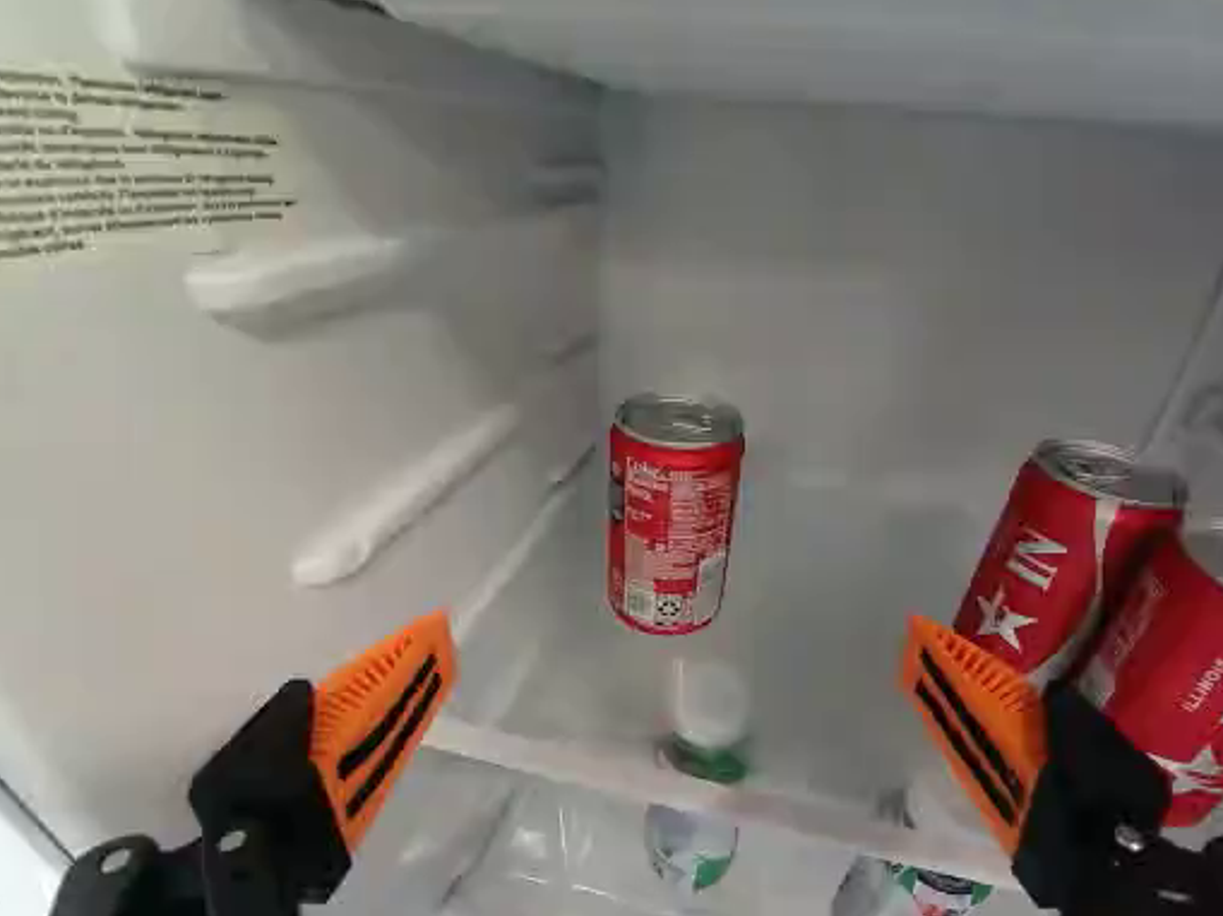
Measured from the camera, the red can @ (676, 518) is 24 centimeters away.
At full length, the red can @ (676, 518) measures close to 11 centimeters.
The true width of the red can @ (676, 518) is 6 centimeters.
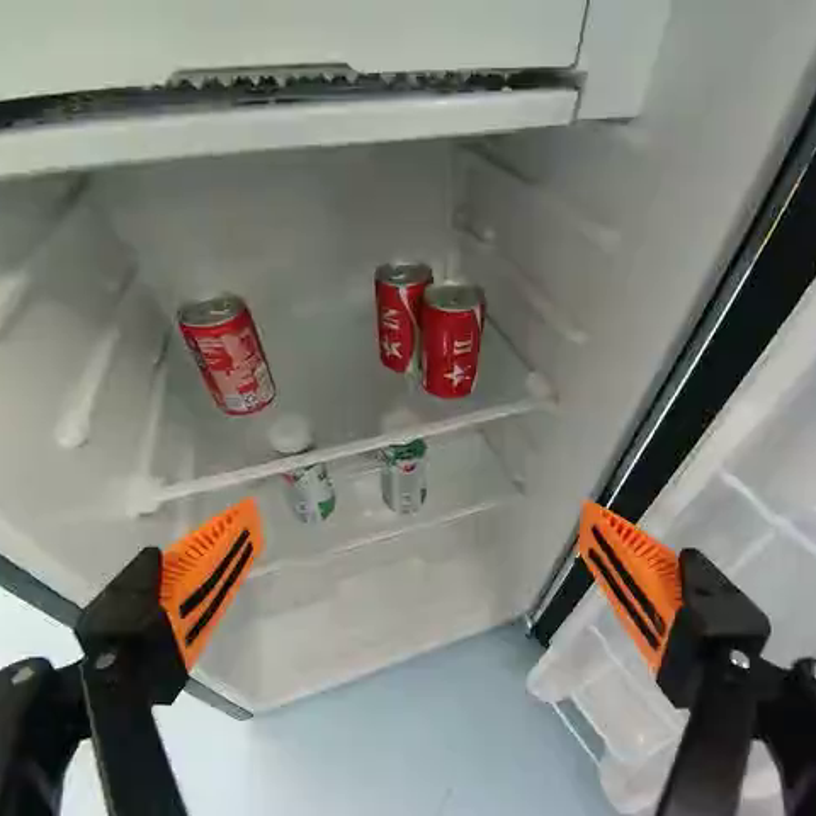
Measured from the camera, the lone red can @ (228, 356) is 35 centimeters away.
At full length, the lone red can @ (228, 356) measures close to 11 centimeters.
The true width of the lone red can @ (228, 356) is 6 centimeters.
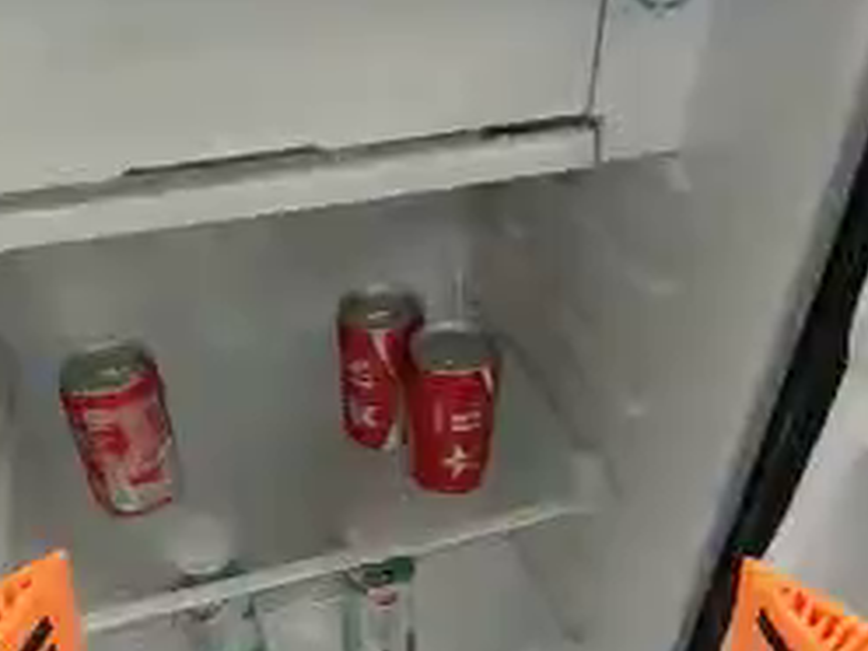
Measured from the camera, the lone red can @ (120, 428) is 50 centimeters away.
